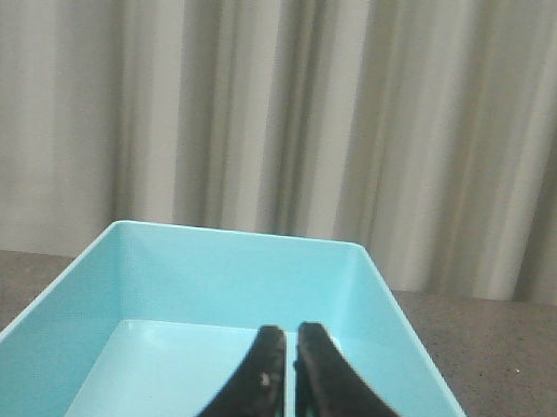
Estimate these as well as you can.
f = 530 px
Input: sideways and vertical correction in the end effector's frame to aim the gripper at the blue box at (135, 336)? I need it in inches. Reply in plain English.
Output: The alignment correction needed for the blue box at (135, 336) in the gripper's own frame is 5.4 in to the left and 7.4 in down.
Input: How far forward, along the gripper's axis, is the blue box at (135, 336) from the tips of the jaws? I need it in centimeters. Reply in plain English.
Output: The blue box at (135, 336) lies ahead of the gripper tips, along the gripper axis, by 33.3 cm.
